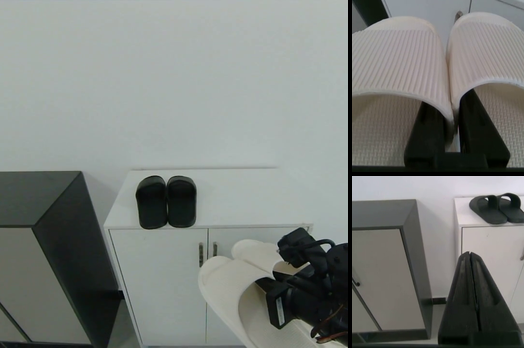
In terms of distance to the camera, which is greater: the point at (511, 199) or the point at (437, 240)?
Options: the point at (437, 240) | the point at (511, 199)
the point at (437, 240)
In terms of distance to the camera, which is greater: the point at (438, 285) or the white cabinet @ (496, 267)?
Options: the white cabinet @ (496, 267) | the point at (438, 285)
the point at (438, 285)
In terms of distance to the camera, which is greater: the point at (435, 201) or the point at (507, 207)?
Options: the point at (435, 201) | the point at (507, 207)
the point at (435, 201)
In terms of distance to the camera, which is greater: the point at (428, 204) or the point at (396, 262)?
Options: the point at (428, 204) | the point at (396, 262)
the point at (428, 204)
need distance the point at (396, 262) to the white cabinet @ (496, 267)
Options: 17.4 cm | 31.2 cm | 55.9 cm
31.2 cm
